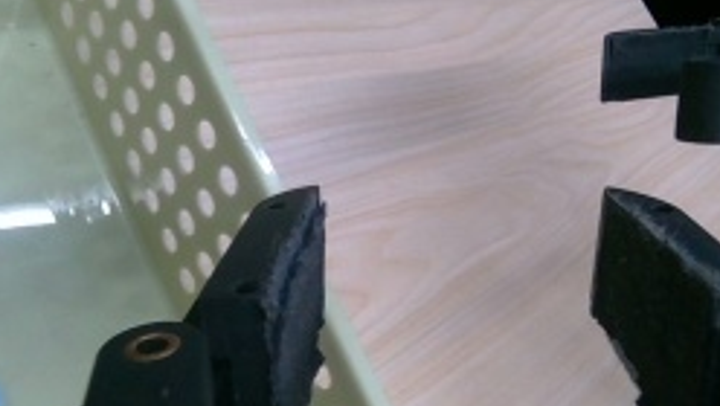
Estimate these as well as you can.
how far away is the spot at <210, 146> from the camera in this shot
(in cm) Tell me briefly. Relative to the camera, the spot at <210, 146> sits at a depth of 18.6 cm.
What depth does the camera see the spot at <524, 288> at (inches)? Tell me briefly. The spot at <524, 288> is at a depth of 13.2 in.
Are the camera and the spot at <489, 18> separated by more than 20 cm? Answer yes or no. yes
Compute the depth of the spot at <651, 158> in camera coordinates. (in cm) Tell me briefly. The spot at <651, 158> lies at roughly 47.3 cm from the camera.
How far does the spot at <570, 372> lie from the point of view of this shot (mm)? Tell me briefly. The spot at <570, 372> lies at roughly 329 mm from the camera.
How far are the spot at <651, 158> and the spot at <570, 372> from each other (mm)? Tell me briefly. The spot at <570, 372> lies at a distance from the spot at <651, 158> of about 222 mm.
